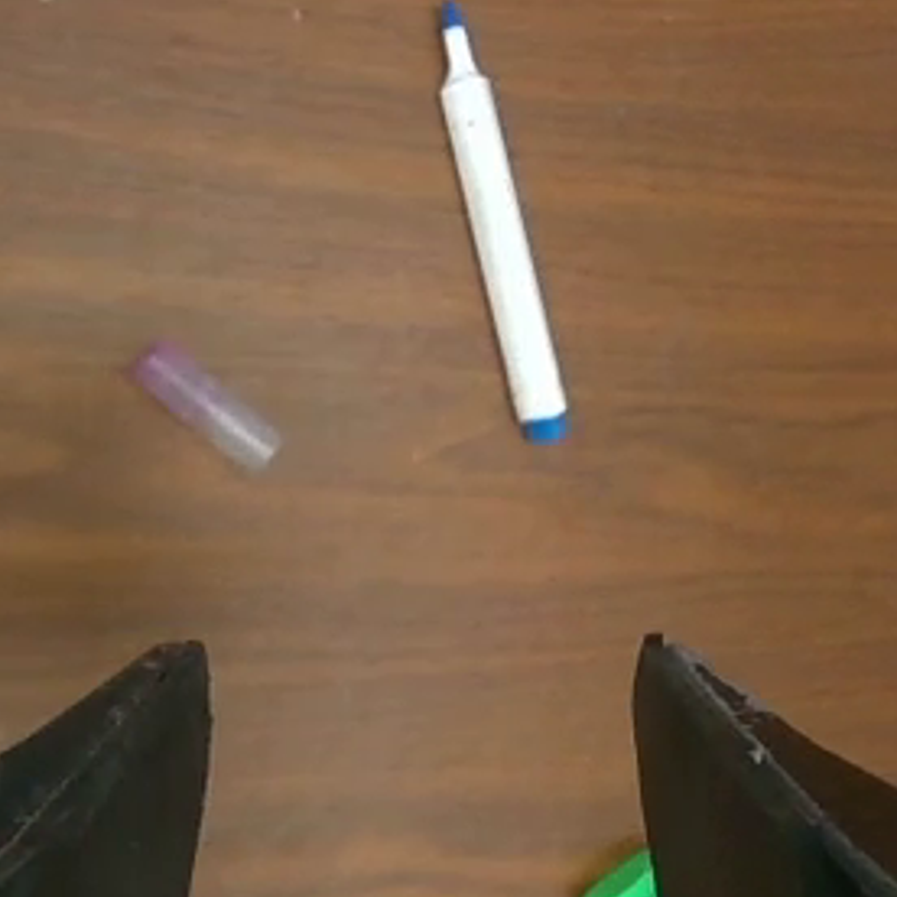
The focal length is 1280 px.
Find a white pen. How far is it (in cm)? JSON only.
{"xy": [463, 99], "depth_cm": 31.6}
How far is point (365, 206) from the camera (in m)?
0.319
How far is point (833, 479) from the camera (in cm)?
36.3
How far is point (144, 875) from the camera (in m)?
0.116
